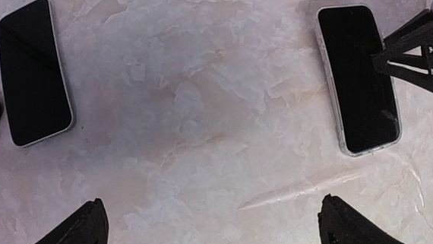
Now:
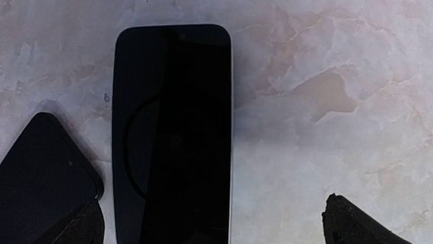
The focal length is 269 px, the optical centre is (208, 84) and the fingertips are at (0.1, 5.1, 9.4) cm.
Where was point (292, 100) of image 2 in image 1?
[88, 18]
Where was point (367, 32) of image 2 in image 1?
out of view
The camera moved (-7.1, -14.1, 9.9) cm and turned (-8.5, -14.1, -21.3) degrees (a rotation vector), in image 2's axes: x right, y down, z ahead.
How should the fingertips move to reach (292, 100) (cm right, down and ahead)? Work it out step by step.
Match in image 1: (88, 18)
Lens distortion: too large to triangulate
Depth ≈ 15.2 cm
Right of the camera ≈ 4.9 cm
Down from the camera ≈ 1.0 cm
Offset = (right, down, depth) - fingertips = (4.9, 1.0, 15.2) - (0.1, 5.1, 9.4) = (4.8, -4.1, 5.8) cm
Between the fingers? no
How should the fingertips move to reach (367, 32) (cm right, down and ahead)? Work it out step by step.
Match in image 1: out of view, so can't triangulate
Depth ≈ 15.4 cm
Right of the camera ≈ 10.5 cm
Down from the camera ≈ -3.4 cm
Offset = (right, down, depth) - fingertips = (10.5, -3.4, 15.4) - (0.1, 5.1, 9.4) = (10.4, -8.5, 6.0) cm
Between the fingers? no
